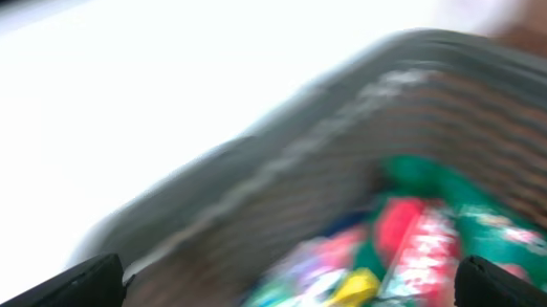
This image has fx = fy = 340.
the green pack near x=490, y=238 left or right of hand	Right.
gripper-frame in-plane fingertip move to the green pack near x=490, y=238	Right: 18.2 cm and down: 13.1 cm.
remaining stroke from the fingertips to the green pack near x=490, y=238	16.9 cm.
